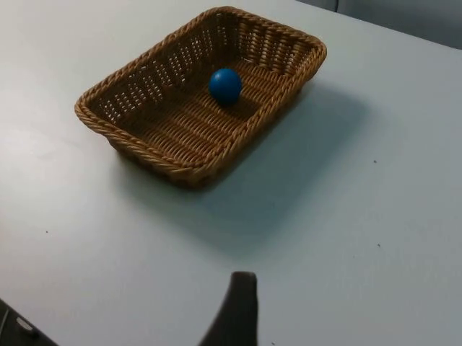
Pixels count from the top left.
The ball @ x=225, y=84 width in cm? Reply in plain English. The width across the ball @ x=225, y=84 works out to 4.2 cm.
